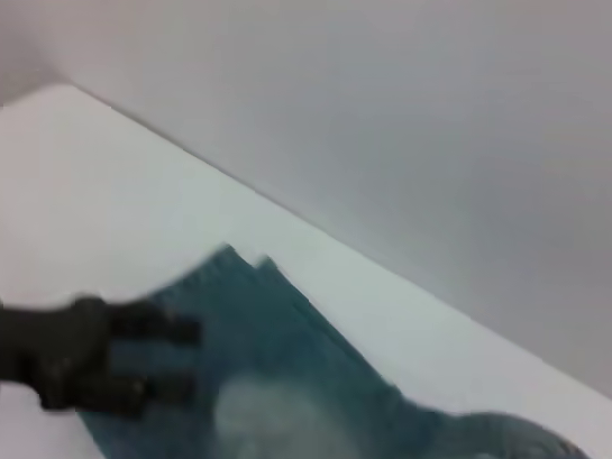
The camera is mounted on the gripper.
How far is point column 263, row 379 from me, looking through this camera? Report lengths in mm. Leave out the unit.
473
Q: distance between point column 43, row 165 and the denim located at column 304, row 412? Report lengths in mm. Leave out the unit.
419
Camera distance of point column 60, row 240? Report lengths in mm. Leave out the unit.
622
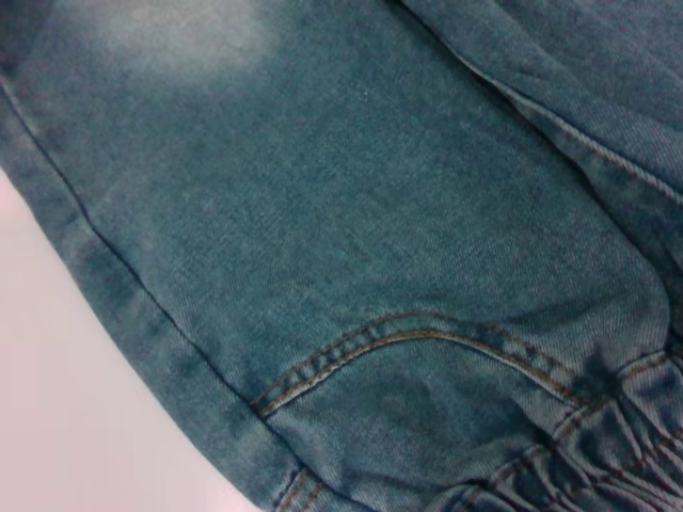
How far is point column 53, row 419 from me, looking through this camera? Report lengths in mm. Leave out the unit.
257
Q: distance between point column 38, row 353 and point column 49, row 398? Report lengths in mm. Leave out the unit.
20
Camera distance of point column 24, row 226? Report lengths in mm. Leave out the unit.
290
